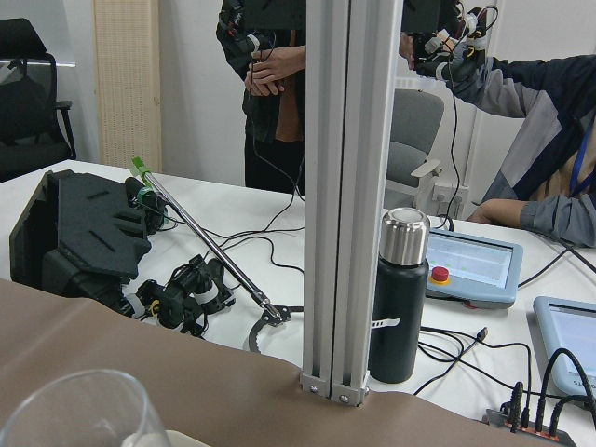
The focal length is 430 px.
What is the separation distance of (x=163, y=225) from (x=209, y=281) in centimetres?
43.1

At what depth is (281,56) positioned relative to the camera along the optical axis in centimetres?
101.7

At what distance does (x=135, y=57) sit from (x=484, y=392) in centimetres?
242.4

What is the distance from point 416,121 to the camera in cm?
200.2

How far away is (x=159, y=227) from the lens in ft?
3.31

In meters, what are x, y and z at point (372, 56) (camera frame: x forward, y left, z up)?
(0.297, -0.051, 0.114)

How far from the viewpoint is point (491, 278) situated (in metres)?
0.78

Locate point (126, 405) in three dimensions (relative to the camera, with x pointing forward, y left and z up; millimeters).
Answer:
(210, 84, -90)

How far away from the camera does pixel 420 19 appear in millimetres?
802

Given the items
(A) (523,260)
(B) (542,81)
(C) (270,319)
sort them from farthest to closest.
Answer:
1. (B) (542,81)
2. (A) (523,260)
3. (C) (270,319)

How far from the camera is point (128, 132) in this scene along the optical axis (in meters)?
2.53

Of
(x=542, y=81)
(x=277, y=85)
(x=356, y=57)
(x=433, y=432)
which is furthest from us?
(x=542, y=81)

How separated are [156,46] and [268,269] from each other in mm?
2006

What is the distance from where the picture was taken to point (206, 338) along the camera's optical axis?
2.238 feet

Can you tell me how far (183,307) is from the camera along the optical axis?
64.5 cm

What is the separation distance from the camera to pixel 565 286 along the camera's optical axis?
812 mm

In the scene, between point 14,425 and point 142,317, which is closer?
point 14,425

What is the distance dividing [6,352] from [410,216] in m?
0.51

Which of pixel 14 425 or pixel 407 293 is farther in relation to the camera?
pixel 407 293

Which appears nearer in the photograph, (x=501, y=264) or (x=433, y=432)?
(x=433, y=432)

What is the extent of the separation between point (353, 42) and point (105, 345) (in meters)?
0.45

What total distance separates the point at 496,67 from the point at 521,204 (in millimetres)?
478

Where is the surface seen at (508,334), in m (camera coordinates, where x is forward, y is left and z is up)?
(0.693, -0.338, -0.182)
